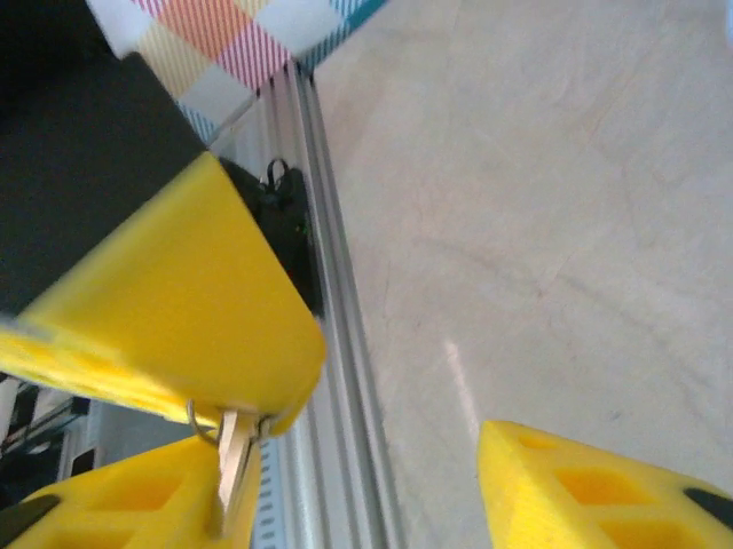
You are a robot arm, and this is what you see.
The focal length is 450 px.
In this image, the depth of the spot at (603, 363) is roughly 0.27 meters.
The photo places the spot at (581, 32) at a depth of 0.36 meters.
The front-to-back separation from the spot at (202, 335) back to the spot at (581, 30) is 0.29 meters.
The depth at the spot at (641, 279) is 0.27 meters.
